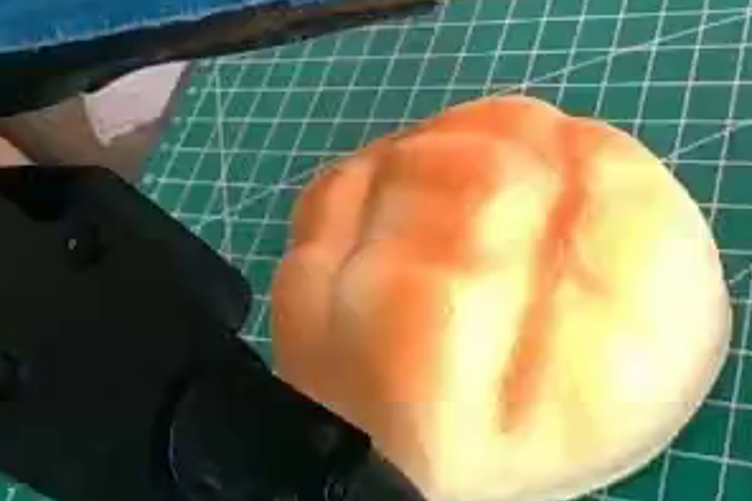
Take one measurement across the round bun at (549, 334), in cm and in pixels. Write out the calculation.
Actual size ≈ 7.2 cm
Opposite edges: (341, 158), (673, 438)
Size in pixels = √((673 − 341)² + (438 − 158)²) = 434 px
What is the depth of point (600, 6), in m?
0.235
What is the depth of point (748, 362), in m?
0.174
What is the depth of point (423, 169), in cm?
16.4
